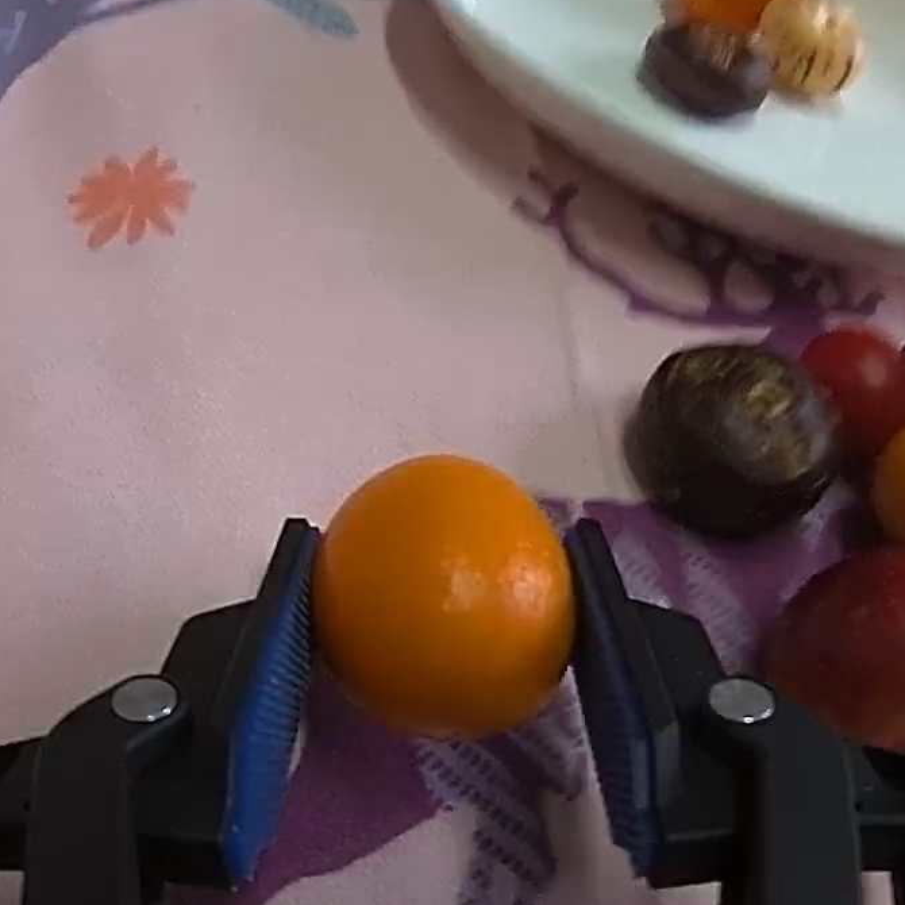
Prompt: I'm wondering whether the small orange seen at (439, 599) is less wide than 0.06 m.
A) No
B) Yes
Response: B

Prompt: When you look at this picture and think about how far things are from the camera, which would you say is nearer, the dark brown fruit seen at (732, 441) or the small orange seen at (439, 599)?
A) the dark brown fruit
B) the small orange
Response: B

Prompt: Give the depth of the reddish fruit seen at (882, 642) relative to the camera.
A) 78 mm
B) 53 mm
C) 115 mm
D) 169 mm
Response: C

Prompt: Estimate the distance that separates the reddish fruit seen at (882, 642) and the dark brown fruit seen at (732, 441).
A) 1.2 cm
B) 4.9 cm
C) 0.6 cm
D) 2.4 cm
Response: B

